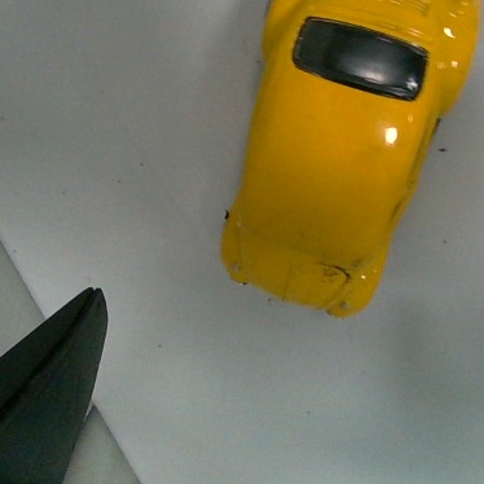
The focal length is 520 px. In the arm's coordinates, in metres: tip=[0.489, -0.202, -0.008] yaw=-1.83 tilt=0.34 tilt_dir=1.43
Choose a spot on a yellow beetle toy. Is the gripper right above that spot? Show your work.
Yellow beetle toy: at (348, 124)
Going straight down, the gripper lands at: (323, 241)
Error right in the picture ≈ 0.001 m
Error up in the picture ≈ 0.027 m
Picture right, in the arm's axes = (cos(yaw), sin(yaw)) = (cos(-1.83), sin(-1.83)) = (-0.256, -0.967)
Picture up, in the arm's axes = (-sin(yaw), cos(yaw)) = (0.967, -0.256)
Move = error right × picture right + error up × picture up = 0.001 × (-0.256, -0.967) + 0.027 × (0.967, -0.256) = (0.026, -0.008) m
Target = tip + move = (0.489, -0.202) + (0.026, -0.008) = (0.515, -0.210) m
Length of the move = √(0.026² + (-0.008)²) = 0.027 m
Lined up (within 0.02 m)? 0.027 ≥ 0.02, so no
